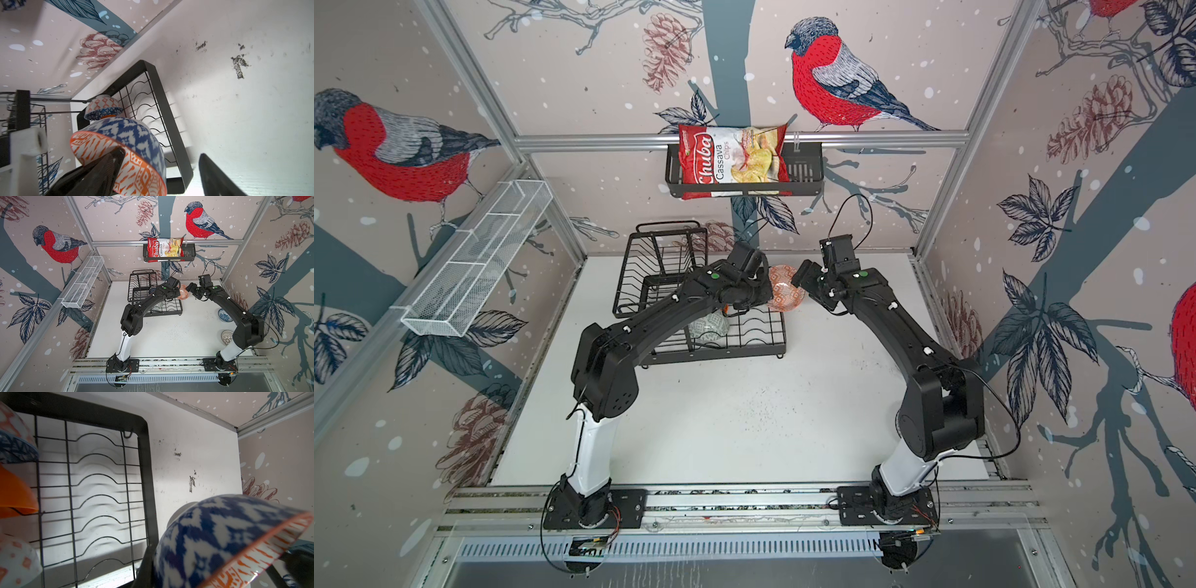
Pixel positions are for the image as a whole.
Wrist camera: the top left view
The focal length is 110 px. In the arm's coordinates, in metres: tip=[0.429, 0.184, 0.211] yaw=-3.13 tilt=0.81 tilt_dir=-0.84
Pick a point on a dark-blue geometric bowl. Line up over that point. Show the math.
Dark-blue geometric bowl: at (103, 108)
Going straight down, the gripper lands at: (155, 159)
Gap right in the picture ≈ -0.249 m
Gap up in the picture ≈ 0.042 m
Picture right, in the arm's axes = (cos(yaw), sin(yaw)) = (cos(-3.13), sin(-3.13)) = (-1.000, -0.012)
Picture up, in the arm's axes = (-sin(yaw), cos(yaw)) = (0.012, -1.000)
Move = gap right · picture right + gap up · picture up = -0.249 · (-1.000, -0.012) + 0.042 · (0.012, -1.000) = (0.250, -0.039) m
Target = tip + move = (0.429, 0.184) + (0.250, -0.039) = (0.679, 0.145) m
Distance to move = √(0.250² + (-0.039)²) = 0.253 m
Lined up before moving (within 0.02 m)? 0.253 ≥ 0.02, so no
